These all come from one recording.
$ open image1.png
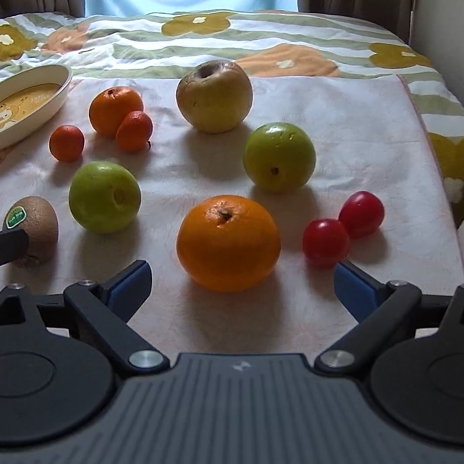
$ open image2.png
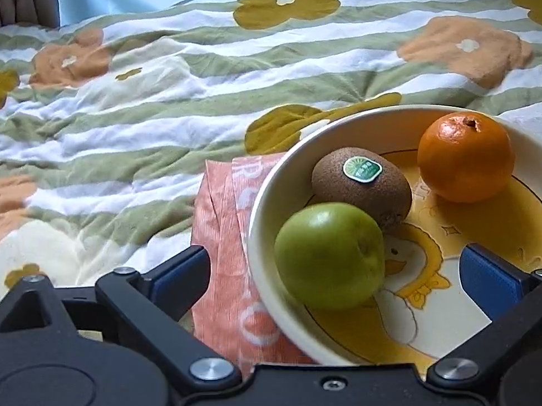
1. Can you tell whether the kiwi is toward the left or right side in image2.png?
Right
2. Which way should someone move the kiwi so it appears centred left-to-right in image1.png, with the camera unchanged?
Right
